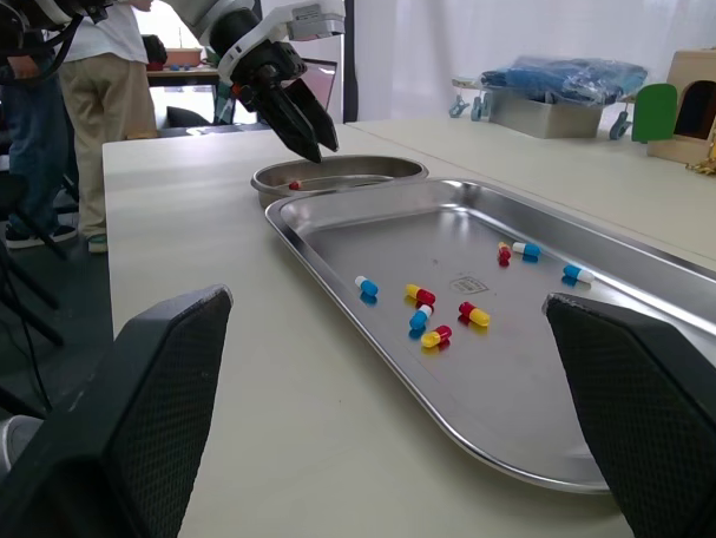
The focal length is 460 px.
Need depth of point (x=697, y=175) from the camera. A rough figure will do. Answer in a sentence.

From the lens, point (x=697, y=175) is about 54 centimeters away.

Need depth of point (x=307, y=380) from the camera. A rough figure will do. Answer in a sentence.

From the lens, point (x=307, y=380) is about 21 centimeters away.

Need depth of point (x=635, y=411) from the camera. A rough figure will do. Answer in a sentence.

From the lens, point (x=635, y=411) is about 7 centimeters away.

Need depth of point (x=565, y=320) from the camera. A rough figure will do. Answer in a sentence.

From the lens, point (x=565, y=320) is about 9 centimeters away.

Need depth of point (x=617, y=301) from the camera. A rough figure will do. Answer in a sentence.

From the lens, point (x=617, y=301) is about 28 centimeters away.

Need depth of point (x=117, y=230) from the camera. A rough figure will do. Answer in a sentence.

From the lens, point (x=117, y=230) is about 39 centimeters away.

